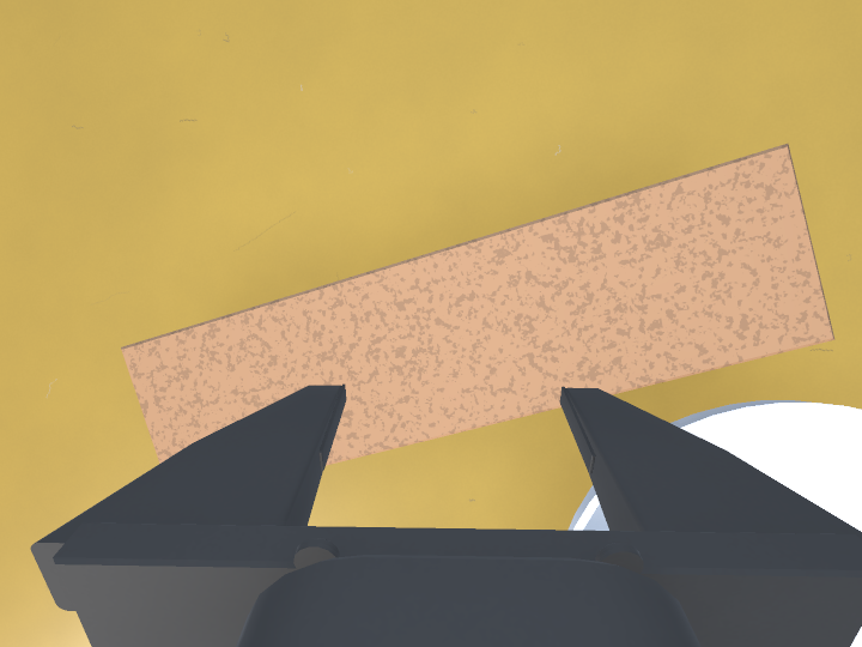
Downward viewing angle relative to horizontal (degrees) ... 81
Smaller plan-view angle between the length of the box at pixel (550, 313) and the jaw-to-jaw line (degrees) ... 17
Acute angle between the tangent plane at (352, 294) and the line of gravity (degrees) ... 90
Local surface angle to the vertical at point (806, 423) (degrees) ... 29
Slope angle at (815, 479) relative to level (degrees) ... 50
